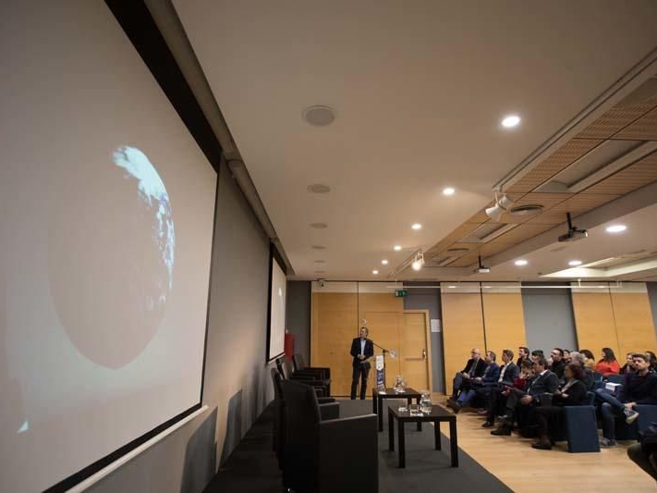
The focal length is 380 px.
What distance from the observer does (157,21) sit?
2047 mm

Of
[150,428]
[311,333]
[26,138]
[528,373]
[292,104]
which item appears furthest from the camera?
[311,333]

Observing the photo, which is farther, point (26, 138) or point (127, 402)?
point (127, 402)

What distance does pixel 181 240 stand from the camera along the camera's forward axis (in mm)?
2289

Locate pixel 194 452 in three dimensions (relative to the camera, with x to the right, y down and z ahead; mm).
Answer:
(-1058, 1629, 2972)

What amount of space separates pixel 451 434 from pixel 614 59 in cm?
377

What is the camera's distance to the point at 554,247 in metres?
6.26

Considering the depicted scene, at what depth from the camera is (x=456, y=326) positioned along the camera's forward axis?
33.2ft

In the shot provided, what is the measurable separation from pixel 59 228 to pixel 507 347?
10.8 metres

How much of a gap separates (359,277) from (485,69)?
7963mm

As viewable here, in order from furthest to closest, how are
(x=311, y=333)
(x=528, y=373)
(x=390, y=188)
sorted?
(x=311, y=333) > (x=528, y=373) > (x=390, y=188)

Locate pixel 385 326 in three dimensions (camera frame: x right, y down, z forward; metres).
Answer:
(1.55, 2.15, 10.17)

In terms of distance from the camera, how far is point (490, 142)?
294 centimetres

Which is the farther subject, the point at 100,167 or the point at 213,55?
the point at 213,55

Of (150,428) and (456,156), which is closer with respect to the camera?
(150,428)

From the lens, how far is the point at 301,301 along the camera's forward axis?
10.4 m

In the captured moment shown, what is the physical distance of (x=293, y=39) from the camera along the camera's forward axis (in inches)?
75.7

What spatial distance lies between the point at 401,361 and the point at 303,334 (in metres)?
2.70

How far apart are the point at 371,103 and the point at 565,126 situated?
144cm

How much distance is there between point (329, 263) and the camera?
793 centimetres

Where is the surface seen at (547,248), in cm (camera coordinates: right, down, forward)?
(369, 3, 633)

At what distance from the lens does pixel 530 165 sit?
3.20 metres

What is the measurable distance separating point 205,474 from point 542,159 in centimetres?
393
